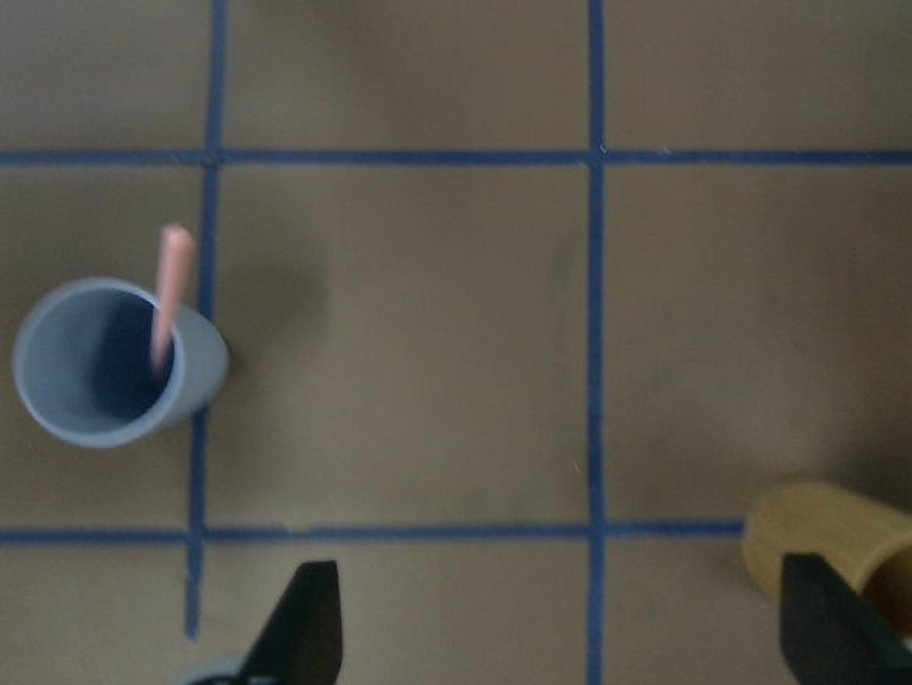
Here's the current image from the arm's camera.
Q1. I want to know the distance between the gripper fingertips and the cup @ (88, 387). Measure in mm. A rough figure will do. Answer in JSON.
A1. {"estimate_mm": 334}

